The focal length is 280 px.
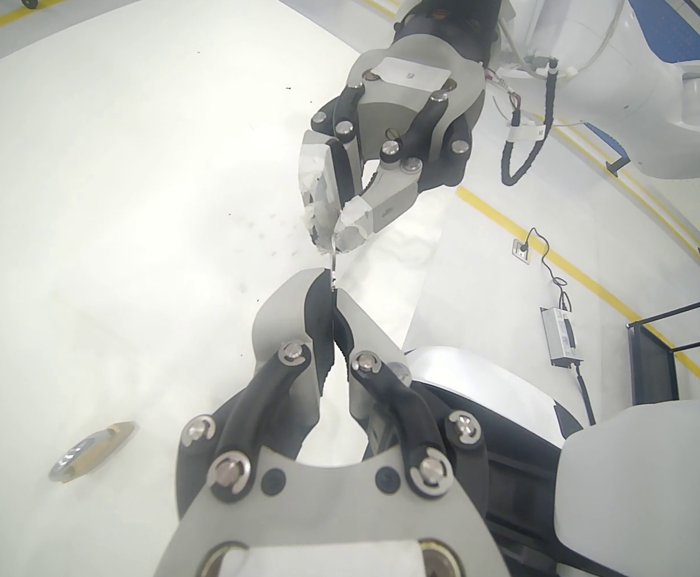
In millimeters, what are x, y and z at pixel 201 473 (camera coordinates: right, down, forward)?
(-38, 47, 66)

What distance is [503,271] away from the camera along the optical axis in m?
1.436

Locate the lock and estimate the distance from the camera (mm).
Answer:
[94,450], 157 mm

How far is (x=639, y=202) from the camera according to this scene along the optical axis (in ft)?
8.544

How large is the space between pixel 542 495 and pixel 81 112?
1.038 m

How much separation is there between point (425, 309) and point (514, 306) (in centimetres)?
52.0

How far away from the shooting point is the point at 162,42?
36.2 cm

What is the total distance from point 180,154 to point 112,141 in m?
0.070

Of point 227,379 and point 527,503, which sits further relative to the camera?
point 527,503

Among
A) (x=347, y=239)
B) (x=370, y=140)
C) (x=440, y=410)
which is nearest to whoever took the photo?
(x=440, y=410)

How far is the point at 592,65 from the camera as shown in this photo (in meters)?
0.189

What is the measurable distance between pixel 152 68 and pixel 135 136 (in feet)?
0.429

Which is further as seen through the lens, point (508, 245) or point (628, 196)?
point (628, 196)

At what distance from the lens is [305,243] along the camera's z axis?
32.0 centimetres

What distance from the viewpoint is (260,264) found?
0.290 meters

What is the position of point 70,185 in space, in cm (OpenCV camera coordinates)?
(-27.4, -10.2, 24.6)

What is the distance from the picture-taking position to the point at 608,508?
0.904 ft

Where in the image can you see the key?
(333,265)

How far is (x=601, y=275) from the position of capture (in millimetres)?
1755
